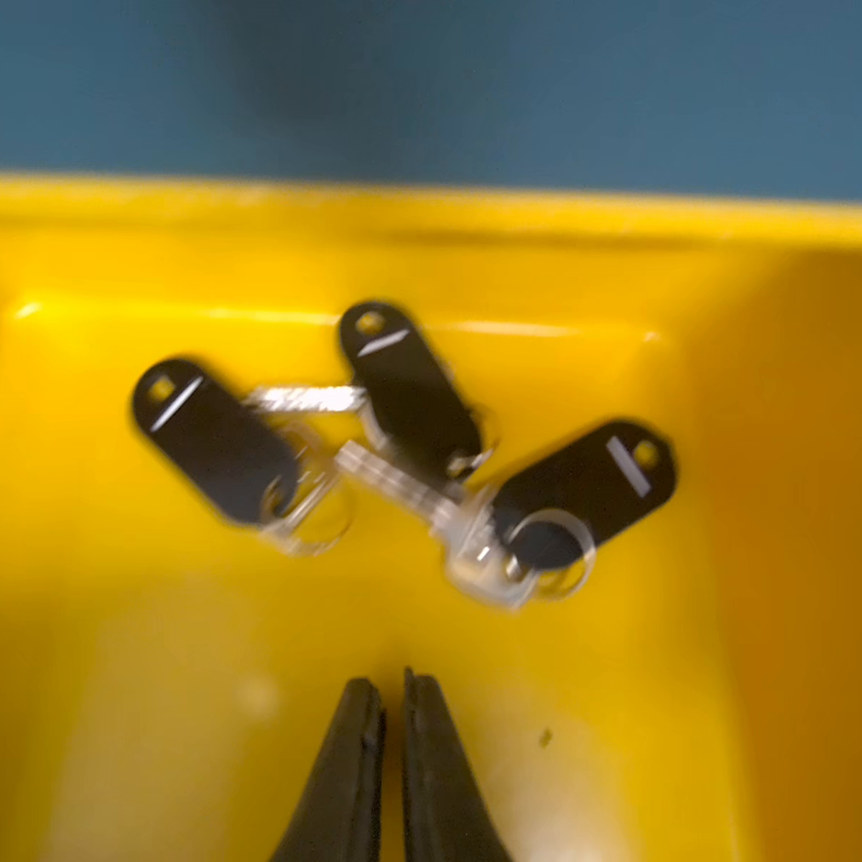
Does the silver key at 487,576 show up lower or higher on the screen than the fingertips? Higher
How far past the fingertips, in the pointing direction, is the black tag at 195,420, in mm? 44 mm
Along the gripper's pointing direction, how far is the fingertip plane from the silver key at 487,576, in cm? 2 cm
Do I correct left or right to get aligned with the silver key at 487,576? Right
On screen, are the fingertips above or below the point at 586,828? Above
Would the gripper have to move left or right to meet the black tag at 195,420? Left
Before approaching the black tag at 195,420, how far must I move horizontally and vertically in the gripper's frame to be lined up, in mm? 48 mm to the left, 37 mm up
